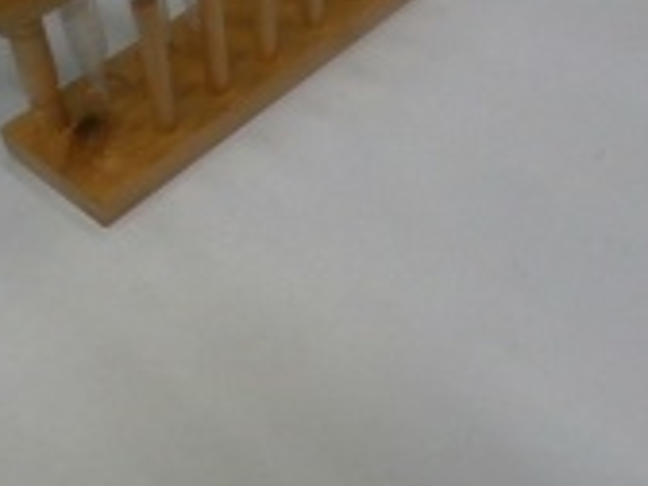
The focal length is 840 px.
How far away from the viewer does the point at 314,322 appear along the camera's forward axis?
0.946ft

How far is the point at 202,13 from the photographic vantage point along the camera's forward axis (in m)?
0.316

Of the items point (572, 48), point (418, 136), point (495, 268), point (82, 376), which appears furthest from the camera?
point (572, 48)

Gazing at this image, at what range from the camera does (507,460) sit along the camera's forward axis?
10.05 inches

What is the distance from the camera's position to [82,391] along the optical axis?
10.65 inches

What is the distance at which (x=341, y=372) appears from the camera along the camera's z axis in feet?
0.904

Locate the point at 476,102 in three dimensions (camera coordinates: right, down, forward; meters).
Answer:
(0.064, -0.060, 0.361)

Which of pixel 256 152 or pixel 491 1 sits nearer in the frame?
pixel 256 152

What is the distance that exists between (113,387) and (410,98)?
0.179 m

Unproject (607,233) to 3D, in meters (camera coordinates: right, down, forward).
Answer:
(0.101, -0.004, 0.313)

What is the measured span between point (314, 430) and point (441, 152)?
0.436 feet

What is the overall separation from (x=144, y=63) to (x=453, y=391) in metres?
0.160

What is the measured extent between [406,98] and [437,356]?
13.1 cm

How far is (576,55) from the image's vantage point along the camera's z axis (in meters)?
0.381

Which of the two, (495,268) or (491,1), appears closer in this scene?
(495,268)

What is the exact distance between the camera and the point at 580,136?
1.138 feet

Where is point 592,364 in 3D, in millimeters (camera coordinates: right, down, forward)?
(84, 38, 277)

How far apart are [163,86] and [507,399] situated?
0.166 metres

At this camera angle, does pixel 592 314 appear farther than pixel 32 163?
No

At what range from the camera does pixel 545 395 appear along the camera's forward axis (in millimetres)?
269

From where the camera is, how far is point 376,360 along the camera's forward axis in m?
0.278

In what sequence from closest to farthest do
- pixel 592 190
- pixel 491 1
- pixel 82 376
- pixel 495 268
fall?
pixel 82 376, pixel 495 268, pixel 592 190, pixel 491 1

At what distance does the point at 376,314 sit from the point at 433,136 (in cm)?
9.4
